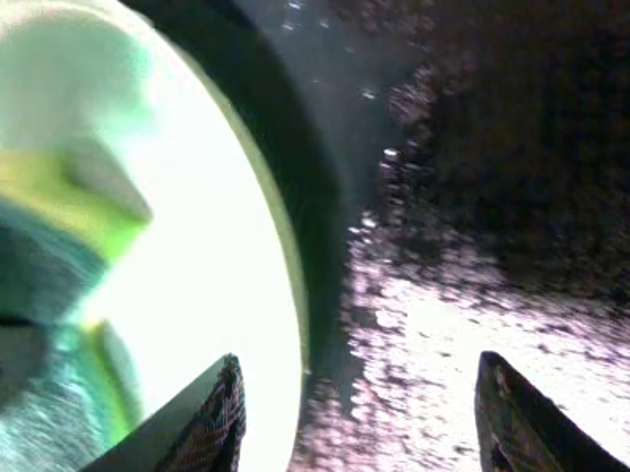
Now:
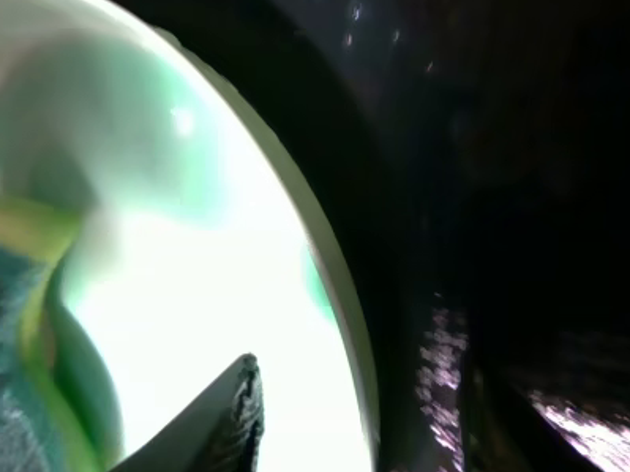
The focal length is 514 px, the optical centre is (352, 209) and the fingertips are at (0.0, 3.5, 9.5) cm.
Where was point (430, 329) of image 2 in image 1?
[347, 260]
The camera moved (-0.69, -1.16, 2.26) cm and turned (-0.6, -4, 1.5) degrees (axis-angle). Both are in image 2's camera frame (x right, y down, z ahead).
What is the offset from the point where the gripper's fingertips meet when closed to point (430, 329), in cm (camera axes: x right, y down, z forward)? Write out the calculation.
Same point in image 1: (347, 260)
Lens distortion: small
With the camera's turn undone = (347, 260) rotated by (0.6, 4, -1.5) degrees = (384, 254)
Disparity in y = 254 − 329 = -75 px
Pixels from centre = 254 − 209 = 45 px
Depth = (focal length × move down − pixels from centre × move ahead) / disparity = (514 × (-1.16) − 45 × 2.26) / (-75) = (-596.24 − 101.7) / (-75) = -697.94 / (-75) = 9.3 cm
Right of the camera = (x − centre x) × depth / focal length = (430 − 352) × 9.3 / 514 = 1.4 cm
Down from the camera = (y − centre y) × depth / focal length = (329 − 209) × 9.3 / 514 = 2.2 cm
Offset = (right, down, depth) − fingertips = (1.4, 2.2, 9.3) − (0.0, 3.5, 9.5) = (1.4, -1.3, -0.2) cm
Is that point where the fingertips would close? maybe
